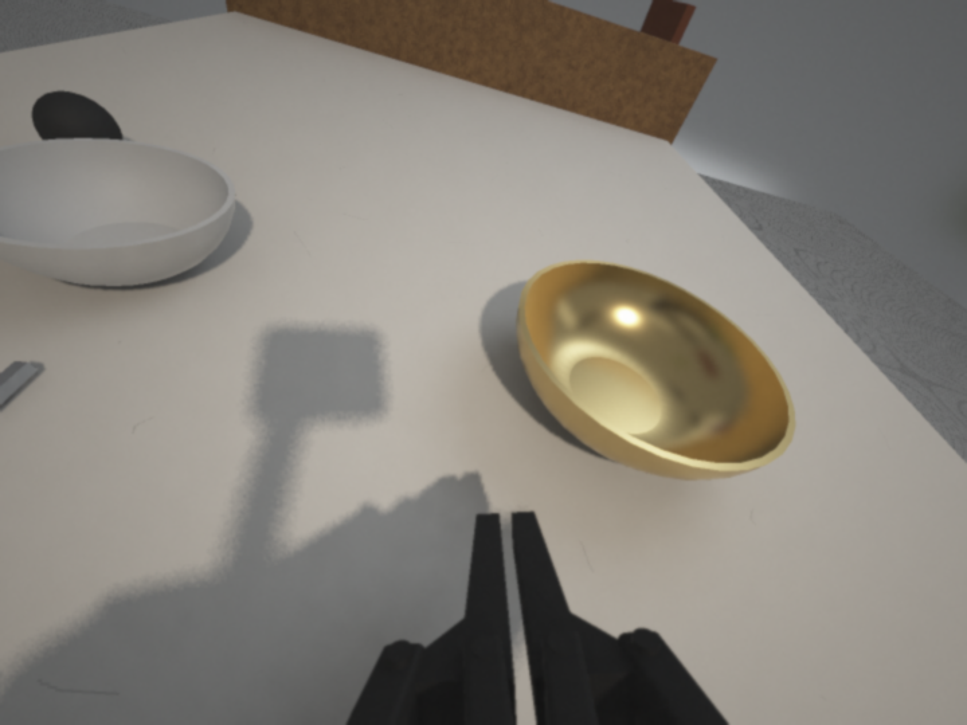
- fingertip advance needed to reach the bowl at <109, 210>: 11.6cm
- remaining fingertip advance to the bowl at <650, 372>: 12.4cm
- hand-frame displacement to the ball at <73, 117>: Left 24.6cm / up 17.8cm / forward 13.7cm
